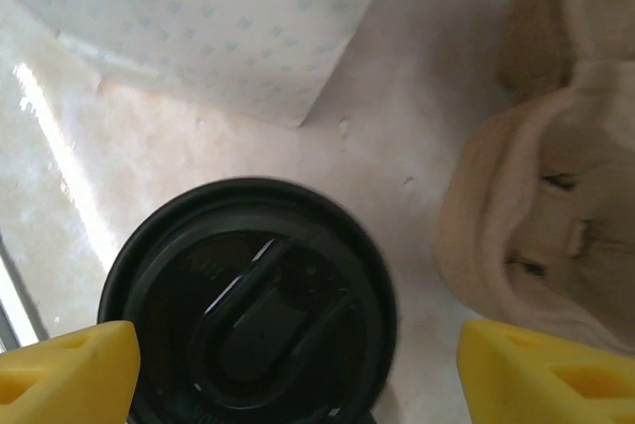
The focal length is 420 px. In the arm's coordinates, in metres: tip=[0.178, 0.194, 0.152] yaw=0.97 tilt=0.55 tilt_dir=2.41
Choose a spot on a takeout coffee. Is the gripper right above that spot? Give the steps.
Takeout coffee: pixel (248, 306)
Spot straight below the gripper: (290, 313)
Error right in the picture ≈ -0.011 m
Error up in the picture ≈ 0.002 m
Picture right, in the arm's axes = (cos(yaw), sin(yaw)) = (cos(0.97), sin(0.97)) = (0.565, 0.825)
Picture up, in the arm's axes = (-sin(yaw), cos(yaw)) = (-0.825, 0.565)
Move = error right × picture right + error up × picture up = -0.011 × (0.565, 0.825) + 0.002 × (-0.825, 0.565) = (-0.008, -0.008) m
New position = tip + move = (0.178, 0.194) + (-0.008, -0.008) = (0.170, 0.186) m
Length of the move = √((-0.008)² + (-0.008)²) = 0.011 m
Lined up (within 0.02 m)? 0.011 < 0.02, so yes
